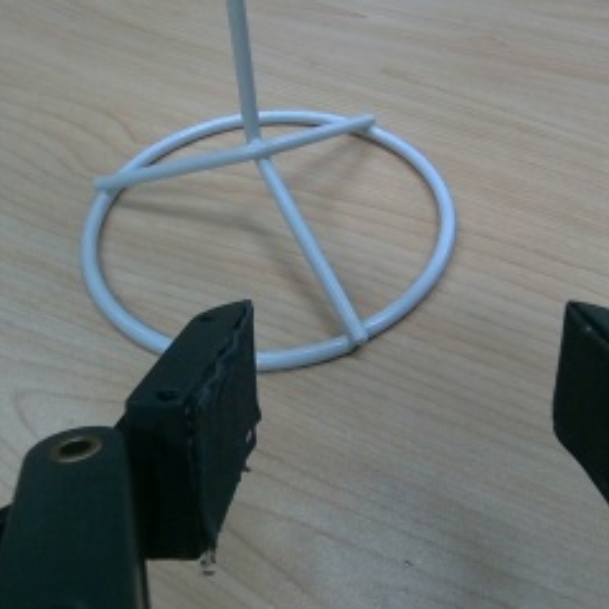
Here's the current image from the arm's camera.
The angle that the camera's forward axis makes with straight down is 40 degrees.
